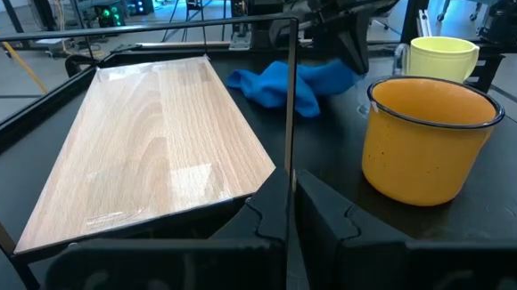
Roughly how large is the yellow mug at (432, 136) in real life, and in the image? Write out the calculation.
True size ≈ 13.4 cm
Edge pixels: (427, 205), (437, 79)
Apparent size = √((437 - 427)² + (205 - 79)²) = 126 px
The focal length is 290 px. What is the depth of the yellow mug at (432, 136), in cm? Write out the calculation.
Distance from the camera = focal length × true size / apparent size = 290 × 13.4 / 126 = 30.8 cm
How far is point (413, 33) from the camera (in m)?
0.703
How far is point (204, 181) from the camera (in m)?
0.262
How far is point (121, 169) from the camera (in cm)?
28.0
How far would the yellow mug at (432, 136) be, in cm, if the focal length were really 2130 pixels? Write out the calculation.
Distance from the camera = focal length × true size / apparent size = 2130 × 13.4 / 126 = 226.5 cm
